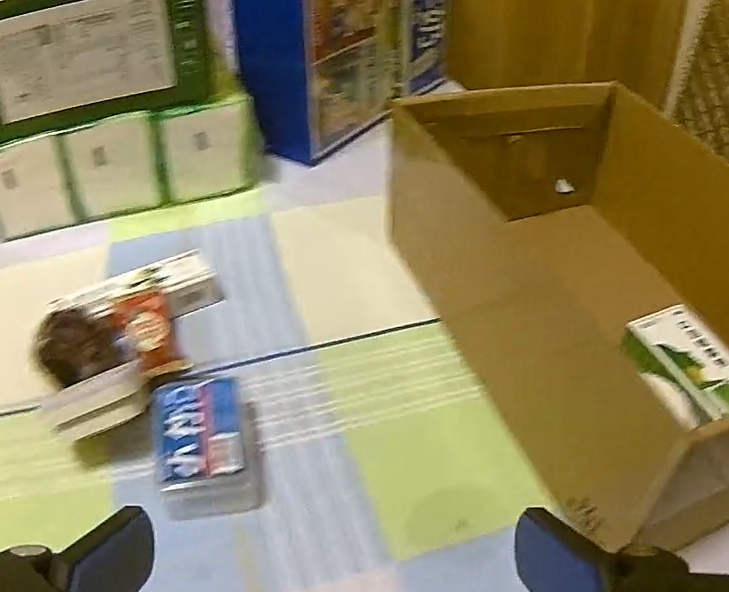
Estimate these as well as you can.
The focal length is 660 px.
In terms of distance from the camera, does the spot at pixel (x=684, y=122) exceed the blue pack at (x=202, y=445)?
yes

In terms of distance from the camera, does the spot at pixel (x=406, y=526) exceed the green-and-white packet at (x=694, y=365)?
no

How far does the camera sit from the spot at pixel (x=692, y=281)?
about 49.6 centimeters

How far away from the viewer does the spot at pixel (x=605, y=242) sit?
about 56.5 centimeters

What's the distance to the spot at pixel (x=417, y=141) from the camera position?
about 44.3 centimeters

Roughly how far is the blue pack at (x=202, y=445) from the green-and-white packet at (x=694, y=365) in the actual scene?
about 31.9 centimeters

